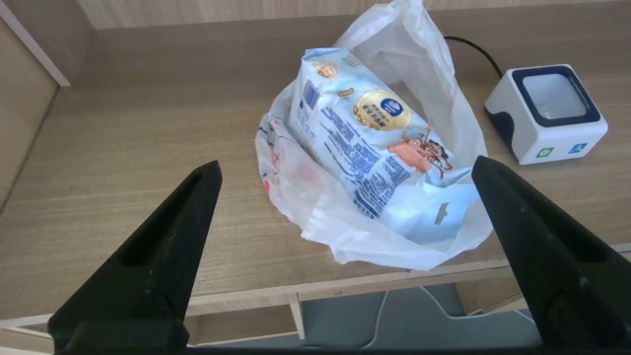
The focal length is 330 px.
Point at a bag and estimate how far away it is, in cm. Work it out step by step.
Location: (367, 200)
Edge pixels: (329, 49), (417, 269)
Size in the image = √((417 − 329)² + (269 − 49)²) = 237 px
Real size ≈ 25.0 cm
Distance from the camera = focal length × real size / size in the image = 330 × 25.0 / 237 = 34.8 cm
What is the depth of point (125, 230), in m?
0.348
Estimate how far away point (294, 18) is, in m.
0.559
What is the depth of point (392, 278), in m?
0.352
